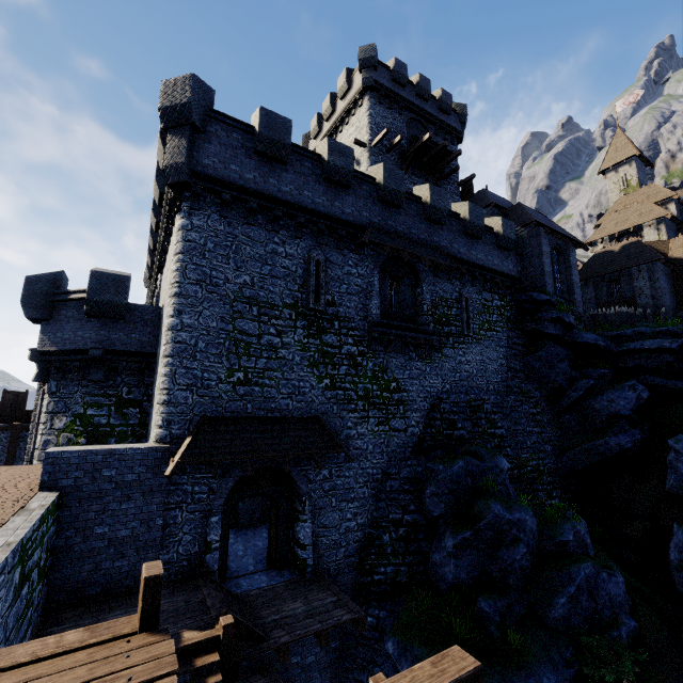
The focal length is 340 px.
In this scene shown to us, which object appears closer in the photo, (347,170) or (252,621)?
(252,621)

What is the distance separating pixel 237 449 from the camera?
1109 cm

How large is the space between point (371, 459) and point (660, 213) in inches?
1482

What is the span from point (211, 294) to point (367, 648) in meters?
13.7

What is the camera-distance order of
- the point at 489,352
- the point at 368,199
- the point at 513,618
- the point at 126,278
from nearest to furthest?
the point at 513,618 < the point at 126,278 < the point at 368,199 < the point at 489,352

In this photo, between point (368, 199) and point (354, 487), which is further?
point (368, 199)

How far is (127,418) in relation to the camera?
14344 mm

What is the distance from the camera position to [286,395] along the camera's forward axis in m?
12.9

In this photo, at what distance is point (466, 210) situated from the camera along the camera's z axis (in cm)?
1925

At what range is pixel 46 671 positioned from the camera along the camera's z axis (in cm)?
275

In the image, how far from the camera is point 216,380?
11711 millimetres

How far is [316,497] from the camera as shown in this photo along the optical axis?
12922 millimetres

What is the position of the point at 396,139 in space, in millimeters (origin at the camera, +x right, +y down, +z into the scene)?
(3986, -14666, 24766)

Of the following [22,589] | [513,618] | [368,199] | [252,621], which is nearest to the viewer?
[22,589]

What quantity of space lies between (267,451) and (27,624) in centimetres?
635

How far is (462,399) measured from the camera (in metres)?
17.4

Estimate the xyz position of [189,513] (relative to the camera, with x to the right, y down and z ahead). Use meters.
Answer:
(-4.76, 5.40, 10.70)

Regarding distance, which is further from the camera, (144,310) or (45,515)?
(144,310)

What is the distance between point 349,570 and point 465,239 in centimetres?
1730

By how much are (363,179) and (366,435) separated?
38.4ft

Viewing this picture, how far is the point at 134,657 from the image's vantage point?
2.90 metres

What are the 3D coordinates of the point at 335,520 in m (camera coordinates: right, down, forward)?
(-0.23, 6.90, 13.18)

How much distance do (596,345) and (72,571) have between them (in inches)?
1063
